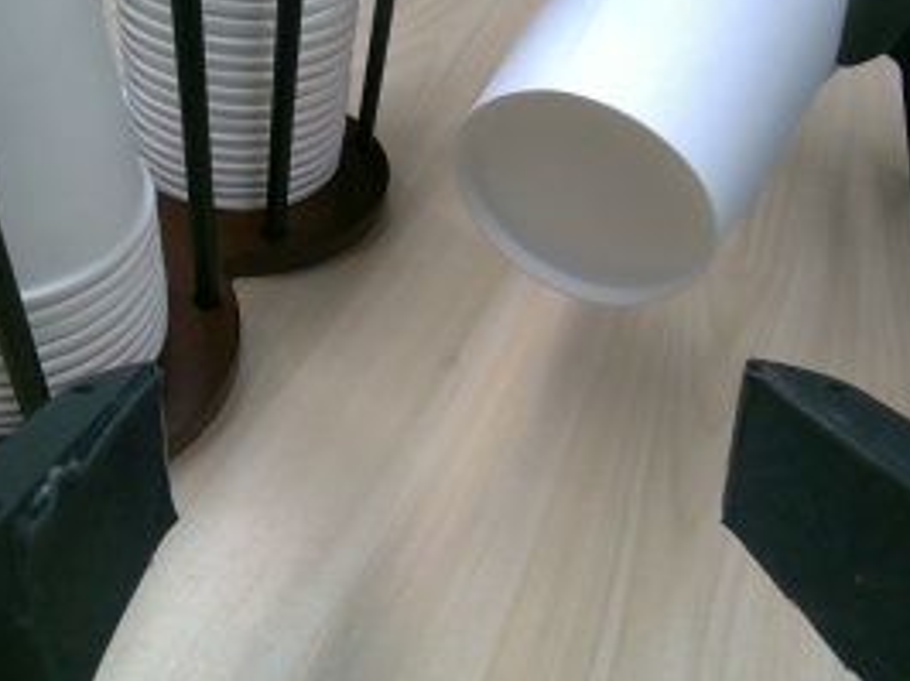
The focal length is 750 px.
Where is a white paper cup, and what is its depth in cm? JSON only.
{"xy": [631, 124], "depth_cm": 12.9}
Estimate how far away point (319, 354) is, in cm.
22.5
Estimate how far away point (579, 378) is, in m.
0.234
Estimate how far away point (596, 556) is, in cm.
19.2
